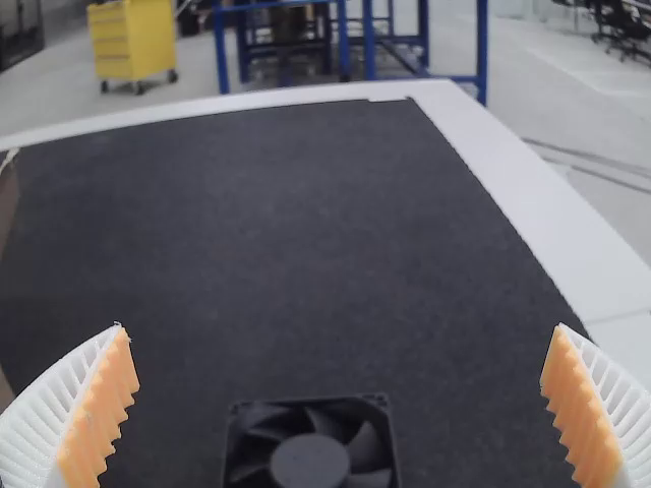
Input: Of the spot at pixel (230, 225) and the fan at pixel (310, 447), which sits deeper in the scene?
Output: Of the two, the spot at pixel (230, 225) and the fan at pixel (310, 447), the farther is the spot at pixel (230, 225).
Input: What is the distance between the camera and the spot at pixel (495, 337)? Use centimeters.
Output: The spot at pixel (495, 337) lies at roughly 40.1 cm from the camera.
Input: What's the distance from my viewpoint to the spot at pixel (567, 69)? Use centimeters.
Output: Looking through the camera, the spot at pixel (567, 69) is about 381.7 cm away.
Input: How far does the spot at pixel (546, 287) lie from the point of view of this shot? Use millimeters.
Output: Relative to the camera, the spot at pixel (546, 287) sits at a depth of 449 mm.
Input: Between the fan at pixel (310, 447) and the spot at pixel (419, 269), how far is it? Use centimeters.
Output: The distance from the spot at pixel (419, 269) to the fan at pixel (310, 447) is 23.4 cm.
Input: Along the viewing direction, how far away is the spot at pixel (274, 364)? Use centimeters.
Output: The estimated depth of the spot at pixel (274, 364) from the camera is 39.0 cm.
